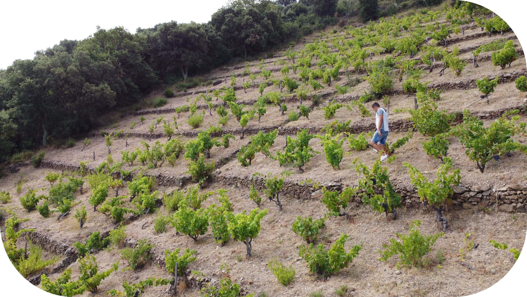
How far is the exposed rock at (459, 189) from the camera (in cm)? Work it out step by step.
Edge pixels: (452, 188), (469, 189)
True span ≈ 32.4 cm
Span in pixels = sqrt((469 - 452)^2 + (189 - 188)^2) = 17 px
Focal length ≈ 300 px
Depth = focal length * true span / span in pixels = 300 * 32.4 / 17 = 571.8 cm
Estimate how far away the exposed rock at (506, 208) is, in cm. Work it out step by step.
Edge pixels: (498, 207), (515, 208)
True span ≈ 30.9 cm
Span in pixels = sqrt((515 - 498)^2 + (208 - 207)^2) = 17 px
Depth = focal length * true span / span in pixels = 300 * 30.9 / 17 = 545.3 cm
